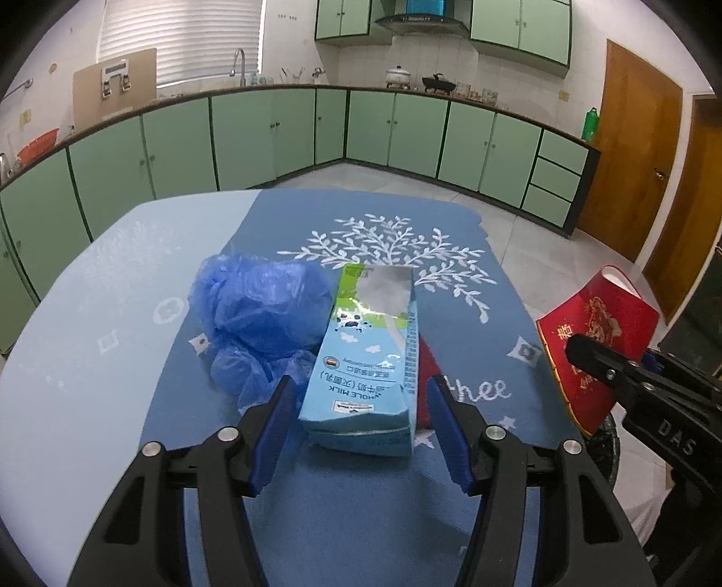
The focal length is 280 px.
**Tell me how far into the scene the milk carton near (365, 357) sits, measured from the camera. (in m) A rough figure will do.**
Estimated at 0.15 metres.

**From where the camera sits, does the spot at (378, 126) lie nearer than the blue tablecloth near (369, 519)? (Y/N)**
N

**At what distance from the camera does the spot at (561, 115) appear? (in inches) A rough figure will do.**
The depth is 56 inches.

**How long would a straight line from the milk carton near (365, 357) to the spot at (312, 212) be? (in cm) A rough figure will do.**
Estimated: 24 centimetres.

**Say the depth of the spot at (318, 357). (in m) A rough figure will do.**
The spot at (318, 357) sits about 0.14 metres away.

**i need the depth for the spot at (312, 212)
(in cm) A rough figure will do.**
That's 32 centimetres.

